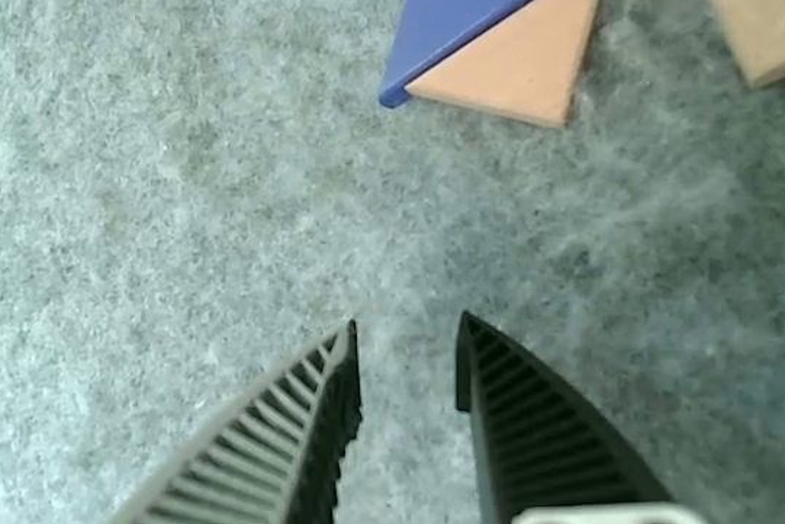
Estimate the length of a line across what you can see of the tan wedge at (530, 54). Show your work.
True size ≈ 2.3 cm
Edge pixels: (506, 17), (568, 112)
Size in pixels = √((568 − 506)² + (112 − 17)²) = 113 px
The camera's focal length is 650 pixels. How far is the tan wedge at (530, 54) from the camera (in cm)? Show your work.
Distance from the camera = focal length × true size / size in pixels = 650 × 2.3 / 113 = 13.2 cm
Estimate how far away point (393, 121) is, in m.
0.153
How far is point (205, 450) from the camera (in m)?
0.089
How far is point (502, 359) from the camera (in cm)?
11.3
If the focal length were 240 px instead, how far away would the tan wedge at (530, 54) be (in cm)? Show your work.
Distance from the camera = focal length × true size / size in pixels = 240 × 2.3 / 113 = 4.9 cm
